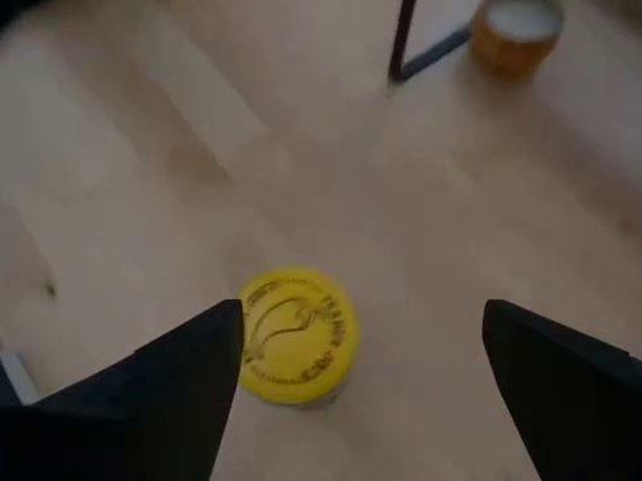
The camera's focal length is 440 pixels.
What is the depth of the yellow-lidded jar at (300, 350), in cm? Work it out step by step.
Actual size ≈ 4.7 cm
Opposite edges: (300, 267), (300, 404)
Size in the image = 404 − 267 = 137 px
Depth = focal length × actual size / size in the image = 440 × 4.7 / 137 = 15.1 cm
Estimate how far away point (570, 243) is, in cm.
27.7
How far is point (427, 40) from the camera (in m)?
0.347
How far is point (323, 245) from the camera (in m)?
0.283
